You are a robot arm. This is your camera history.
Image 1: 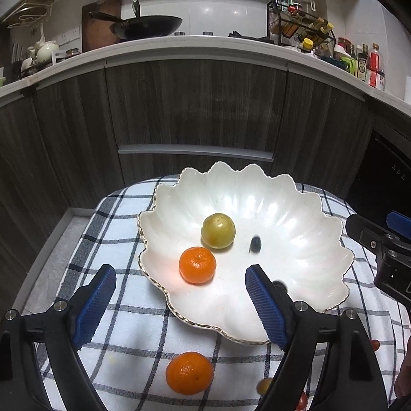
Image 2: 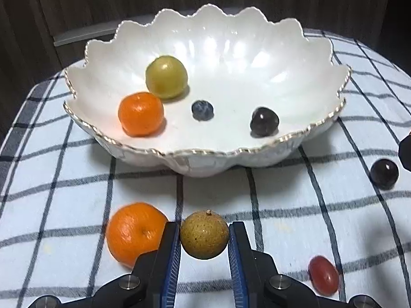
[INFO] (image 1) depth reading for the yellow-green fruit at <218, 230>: 0.24 m
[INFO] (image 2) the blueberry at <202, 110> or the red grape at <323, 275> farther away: the blueberry
